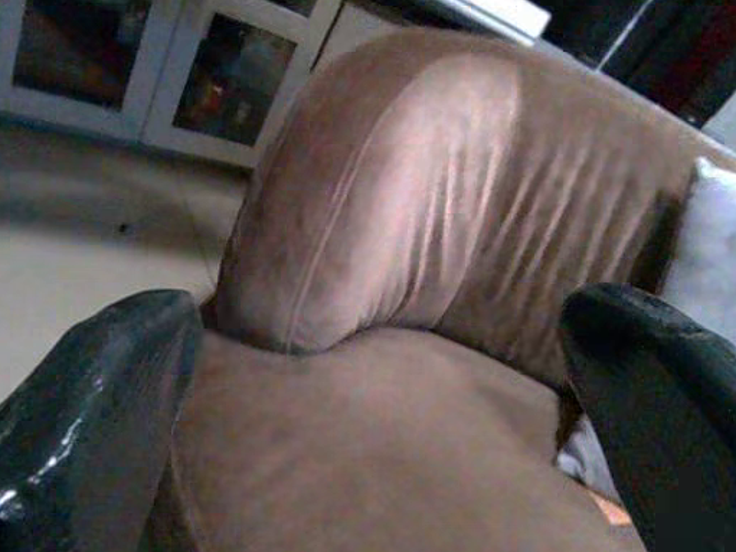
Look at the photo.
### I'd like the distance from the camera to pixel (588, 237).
~76.3 centimeters.

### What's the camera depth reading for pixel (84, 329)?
~7.5 centimeters.

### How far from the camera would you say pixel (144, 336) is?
~7.8 centimeters.

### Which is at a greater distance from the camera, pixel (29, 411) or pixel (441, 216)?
Pixel (441, 216).

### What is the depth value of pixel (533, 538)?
~52.9 centimeters.

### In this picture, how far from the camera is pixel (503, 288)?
~76.2 centimeters.

